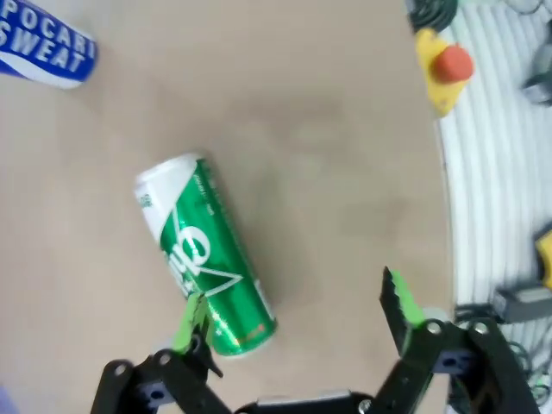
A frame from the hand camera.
Query: Does the width of the green can seen at x=206, y=255 exceed 1.9 centimetres?
Result: Yes.
